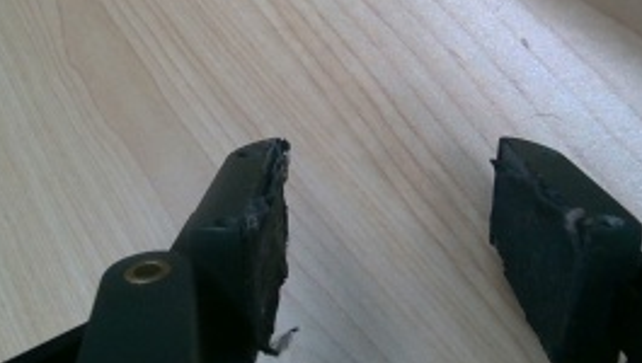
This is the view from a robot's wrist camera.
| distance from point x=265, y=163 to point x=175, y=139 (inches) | 3.0 |
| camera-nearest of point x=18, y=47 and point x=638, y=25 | point x=638, y=25 |
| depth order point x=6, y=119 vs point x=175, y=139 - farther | point x=6, y=119 |
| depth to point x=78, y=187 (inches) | 6.9 |
